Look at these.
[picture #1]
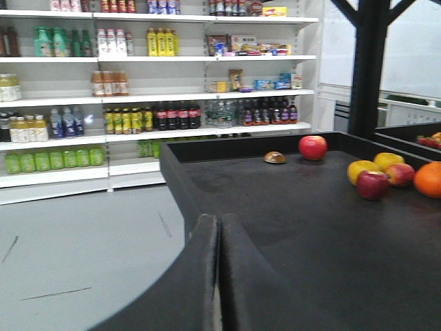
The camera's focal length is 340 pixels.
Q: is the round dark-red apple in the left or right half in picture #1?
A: right
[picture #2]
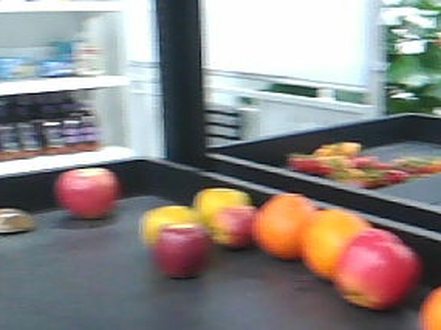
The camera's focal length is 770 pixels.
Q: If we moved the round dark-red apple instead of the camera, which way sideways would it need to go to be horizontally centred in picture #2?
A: right
